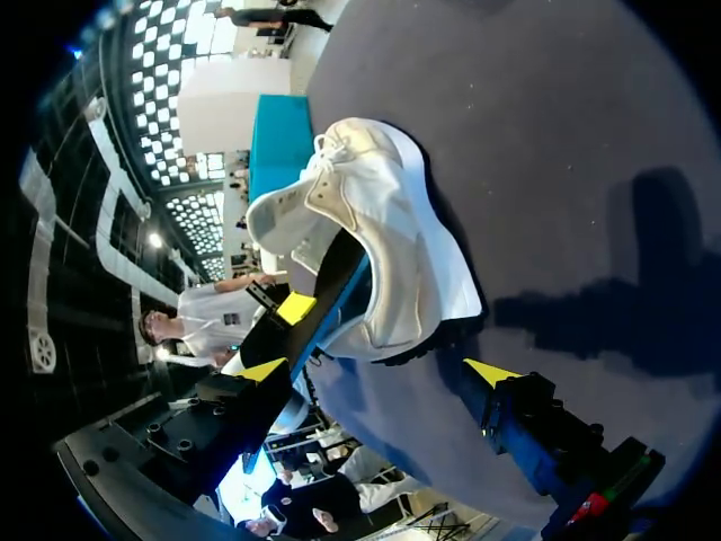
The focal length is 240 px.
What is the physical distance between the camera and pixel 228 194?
542.3 centimetres

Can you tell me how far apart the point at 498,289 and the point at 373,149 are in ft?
0.530

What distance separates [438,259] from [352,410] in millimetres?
481

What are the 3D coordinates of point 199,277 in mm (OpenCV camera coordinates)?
(-5935, 28, 6368)

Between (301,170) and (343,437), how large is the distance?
154.62 inches

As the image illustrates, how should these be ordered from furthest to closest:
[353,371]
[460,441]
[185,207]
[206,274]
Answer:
[206,274] → [185,207] → [353,371] → [460,441]

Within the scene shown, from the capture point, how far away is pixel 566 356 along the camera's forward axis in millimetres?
116

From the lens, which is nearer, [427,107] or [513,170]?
[513,170]

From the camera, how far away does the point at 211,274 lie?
659.3 cm

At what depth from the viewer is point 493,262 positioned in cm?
16.5

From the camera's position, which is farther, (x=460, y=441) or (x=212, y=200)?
(x=212, y=200)

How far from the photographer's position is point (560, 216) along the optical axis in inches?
4.45

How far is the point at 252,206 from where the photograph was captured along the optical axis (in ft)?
0.531

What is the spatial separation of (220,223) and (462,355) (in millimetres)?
7816

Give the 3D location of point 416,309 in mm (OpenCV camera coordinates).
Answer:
(27, 22, 161)

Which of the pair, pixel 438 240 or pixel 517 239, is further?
pixel 438 240

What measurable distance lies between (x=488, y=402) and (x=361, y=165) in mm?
193

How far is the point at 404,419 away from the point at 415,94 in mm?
421

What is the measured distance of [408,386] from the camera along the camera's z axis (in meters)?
0.286

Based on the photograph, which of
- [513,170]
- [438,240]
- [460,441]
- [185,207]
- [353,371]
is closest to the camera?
[513,170]

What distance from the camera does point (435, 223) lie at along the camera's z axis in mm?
192

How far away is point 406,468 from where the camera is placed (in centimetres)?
32.1

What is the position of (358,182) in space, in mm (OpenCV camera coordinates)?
(-14, -74, 174)
